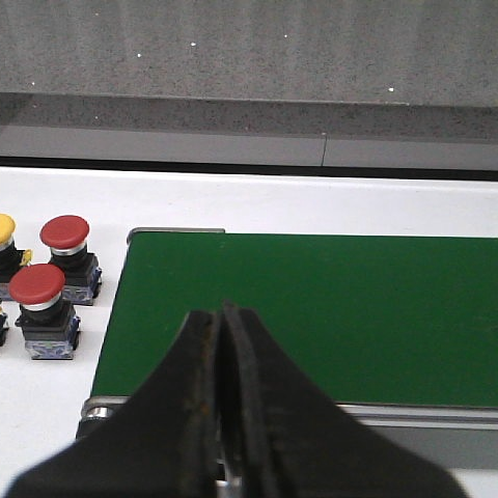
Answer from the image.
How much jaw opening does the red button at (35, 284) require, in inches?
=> 1.4
